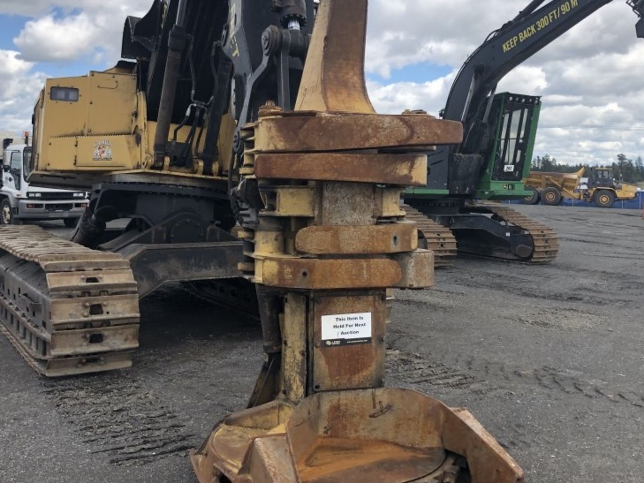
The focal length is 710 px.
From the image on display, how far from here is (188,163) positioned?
6.82 metres

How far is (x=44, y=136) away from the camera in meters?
7.03

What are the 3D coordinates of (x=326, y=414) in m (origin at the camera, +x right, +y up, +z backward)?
(0.02, -0.77, -3.19)

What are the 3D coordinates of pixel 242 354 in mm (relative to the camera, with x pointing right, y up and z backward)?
(-666, -946, -6025)

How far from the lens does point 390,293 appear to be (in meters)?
3.65

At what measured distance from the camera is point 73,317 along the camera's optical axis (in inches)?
205

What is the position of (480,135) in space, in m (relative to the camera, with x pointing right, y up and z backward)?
(2.95, 1.96, -13.07)

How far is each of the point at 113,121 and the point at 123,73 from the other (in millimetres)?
512

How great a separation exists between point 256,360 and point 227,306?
2121mm

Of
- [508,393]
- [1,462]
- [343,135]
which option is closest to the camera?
[343,135]

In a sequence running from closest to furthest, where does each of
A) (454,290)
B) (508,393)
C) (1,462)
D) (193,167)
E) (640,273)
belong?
(1,462) → (508,393) → (193,167) → (454,290) → (640,273)

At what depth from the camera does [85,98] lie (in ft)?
23.1

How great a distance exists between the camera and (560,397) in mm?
4935

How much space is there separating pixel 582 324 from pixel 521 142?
6.38 meters

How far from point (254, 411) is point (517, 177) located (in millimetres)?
11056

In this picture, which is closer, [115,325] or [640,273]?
[115,325]

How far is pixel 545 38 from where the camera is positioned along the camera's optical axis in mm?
12264

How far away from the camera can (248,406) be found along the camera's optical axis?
349 centimetres

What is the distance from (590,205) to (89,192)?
37787 millimetres

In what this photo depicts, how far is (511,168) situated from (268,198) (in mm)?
10806

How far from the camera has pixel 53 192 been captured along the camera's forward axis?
1931 cm

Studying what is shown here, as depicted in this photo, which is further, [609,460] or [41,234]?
[41,234]
